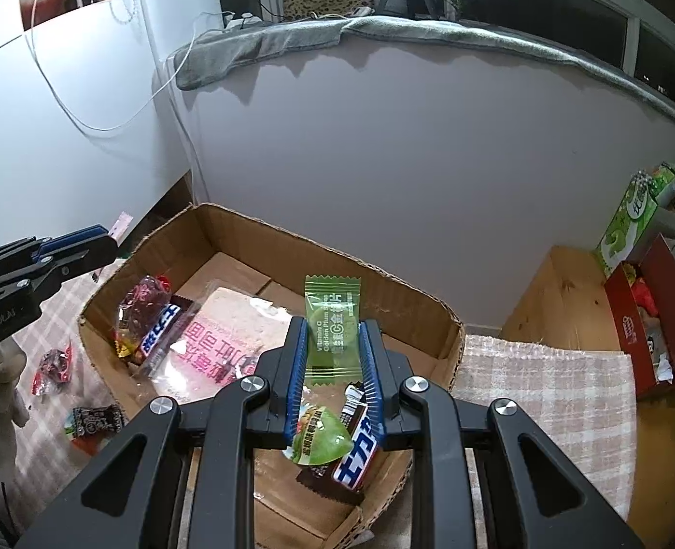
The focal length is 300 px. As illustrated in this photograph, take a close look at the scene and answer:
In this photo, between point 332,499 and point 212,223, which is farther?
point 212,223

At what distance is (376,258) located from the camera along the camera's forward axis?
30.71 inches

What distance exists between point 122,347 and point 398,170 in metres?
0.556

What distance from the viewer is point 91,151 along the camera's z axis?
397mm

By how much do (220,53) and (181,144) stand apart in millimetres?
288

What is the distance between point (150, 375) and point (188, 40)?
0.788m

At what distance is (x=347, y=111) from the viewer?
1.647ft

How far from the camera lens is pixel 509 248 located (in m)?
0.636

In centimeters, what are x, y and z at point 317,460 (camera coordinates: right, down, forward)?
(-1.0, 10.7, 14.7)

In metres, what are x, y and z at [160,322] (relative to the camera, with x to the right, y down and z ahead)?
(-0.147, 0.043, 0.215)

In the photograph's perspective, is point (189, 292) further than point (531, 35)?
No

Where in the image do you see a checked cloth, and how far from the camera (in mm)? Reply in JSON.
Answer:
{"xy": [546, 382], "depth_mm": 184}

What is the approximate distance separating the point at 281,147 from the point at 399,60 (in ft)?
1.032

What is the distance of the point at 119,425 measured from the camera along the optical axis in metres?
0.178

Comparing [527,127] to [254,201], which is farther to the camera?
[254,201]

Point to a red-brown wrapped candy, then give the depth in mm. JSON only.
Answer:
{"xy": [145, 303], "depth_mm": 204}

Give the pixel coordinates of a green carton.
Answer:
[628, 222]

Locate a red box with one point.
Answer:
(657, 333)

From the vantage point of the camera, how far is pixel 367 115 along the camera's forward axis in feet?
1.634

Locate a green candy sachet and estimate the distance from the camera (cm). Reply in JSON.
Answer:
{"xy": [330, 328], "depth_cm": 12.1}

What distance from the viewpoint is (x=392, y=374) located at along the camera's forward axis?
84mm

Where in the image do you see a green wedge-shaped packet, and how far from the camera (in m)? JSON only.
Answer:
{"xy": [321, 436], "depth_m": 0.153}

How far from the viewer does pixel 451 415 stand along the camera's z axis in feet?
0.210
